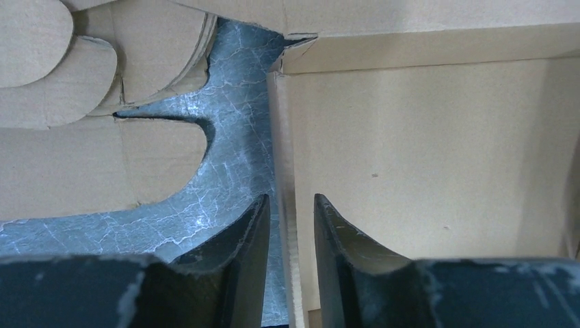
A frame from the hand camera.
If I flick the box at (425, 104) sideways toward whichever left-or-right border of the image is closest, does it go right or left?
right
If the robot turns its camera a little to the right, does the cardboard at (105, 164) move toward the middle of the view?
no
